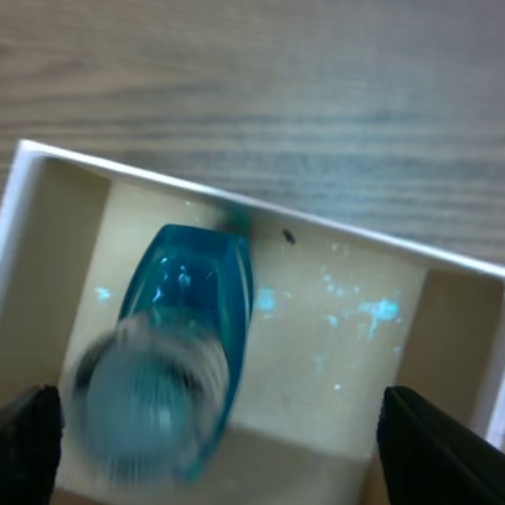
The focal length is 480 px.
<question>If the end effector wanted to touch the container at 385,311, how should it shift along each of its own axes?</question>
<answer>9.3 cm right, 7.3 cm down, 14.8 cm forward.</answer>
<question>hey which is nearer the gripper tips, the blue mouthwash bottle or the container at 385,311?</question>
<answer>The blue mouthwash bottle.</answer>
